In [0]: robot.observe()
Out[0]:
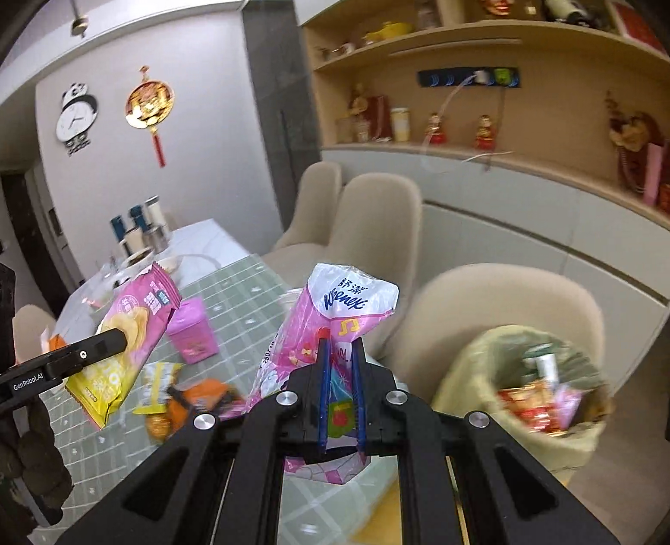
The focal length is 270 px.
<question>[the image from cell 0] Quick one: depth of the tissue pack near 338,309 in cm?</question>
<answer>12.9 centimetres</answer>
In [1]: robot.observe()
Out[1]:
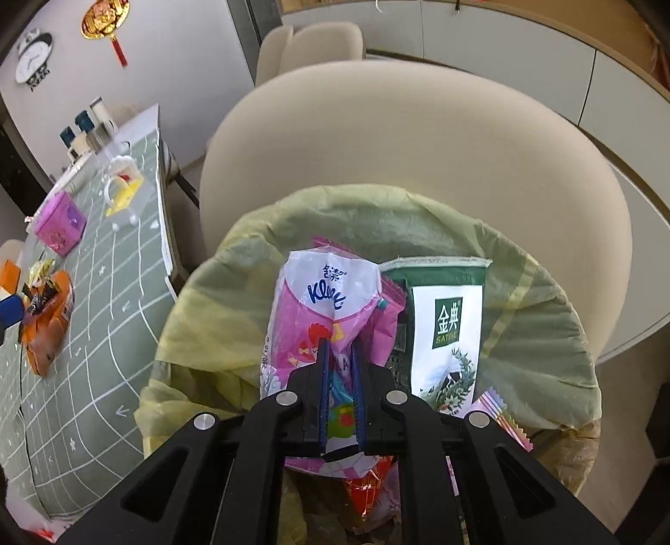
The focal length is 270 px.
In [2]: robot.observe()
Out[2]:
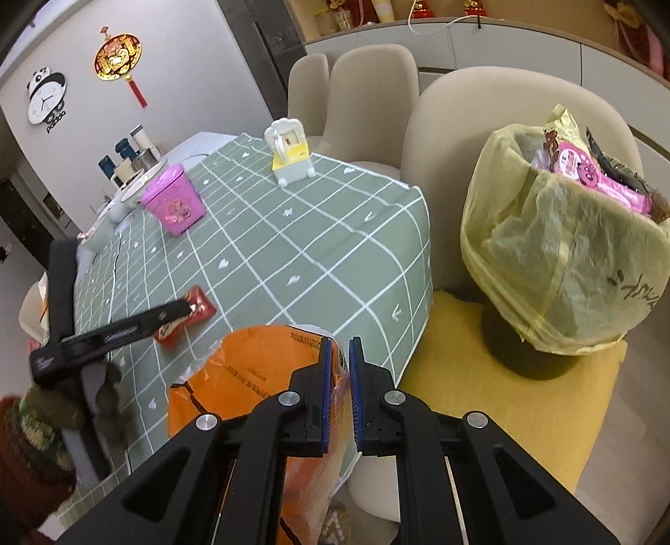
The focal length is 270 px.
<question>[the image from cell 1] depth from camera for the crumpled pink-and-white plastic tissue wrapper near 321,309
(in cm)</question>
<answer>12.4 centimetres</answer>
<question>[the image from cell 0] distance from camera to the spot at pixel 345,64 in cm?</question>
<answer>105.8 centimetres</answer>
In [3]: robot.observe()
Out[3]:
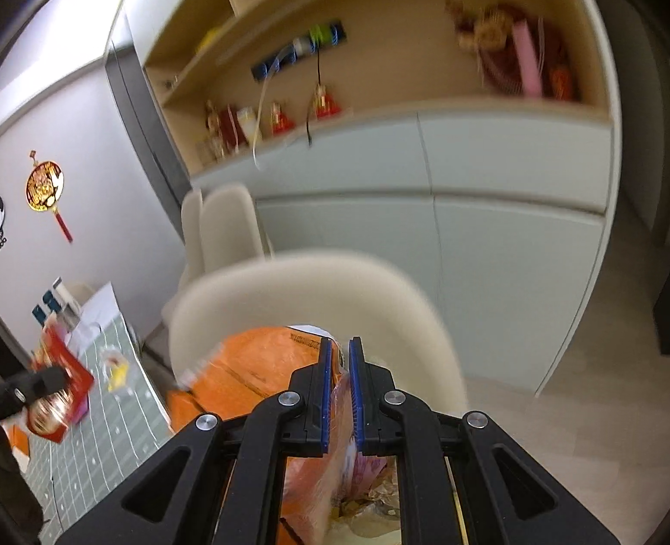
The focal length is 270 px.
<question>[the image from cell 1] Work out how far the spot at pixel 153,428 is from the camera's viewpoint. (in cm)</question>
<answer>7.4 centimetres</answer>
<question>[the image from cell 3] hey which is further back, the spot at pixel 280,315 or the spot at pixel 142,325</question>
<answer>The spot at pixel 142,325</answer>
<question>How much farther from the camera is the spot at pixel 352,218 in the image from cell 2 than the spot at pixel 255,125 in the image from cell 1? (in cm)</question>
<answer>10.1 centimetres</answer>
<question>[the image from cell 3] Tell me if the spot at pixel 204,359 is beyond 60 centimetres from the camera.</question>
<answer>No</answer>
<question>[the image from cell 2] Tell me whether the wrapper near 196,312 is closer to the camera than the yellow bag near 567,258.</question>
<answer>No</answer>
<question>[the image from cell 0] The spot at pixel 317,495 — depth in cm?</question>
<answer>22.3 centimetres</answer>
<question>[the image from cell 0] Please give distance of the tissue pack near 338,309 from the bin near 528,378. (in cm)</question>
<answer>32.4 centimetres</answer>
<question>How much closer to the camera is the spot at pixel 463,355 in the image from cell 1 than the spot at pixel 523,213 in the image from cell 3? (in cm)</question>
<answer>32.2 centimetres</answer>
